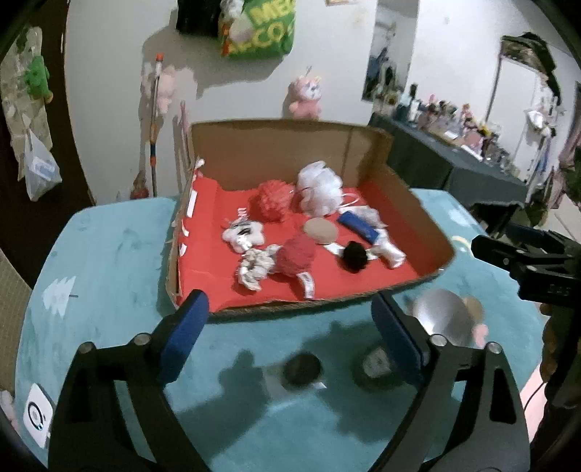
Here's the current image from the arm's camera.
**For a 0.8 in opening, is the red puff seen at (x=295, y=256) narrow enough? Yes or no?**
No

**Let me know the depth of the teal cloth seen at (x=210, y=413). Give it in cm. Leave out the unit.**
15.2

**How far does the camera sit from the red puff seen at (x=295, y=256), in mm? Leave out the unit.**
265

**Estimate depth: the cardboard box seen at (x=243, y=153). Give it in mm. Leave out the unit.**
365

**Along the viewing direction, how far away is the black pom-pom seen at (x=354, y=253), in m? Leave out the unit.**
0.291

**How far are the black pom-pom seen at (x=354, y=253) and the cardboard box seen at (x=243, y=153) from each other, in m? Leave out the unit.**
0.245

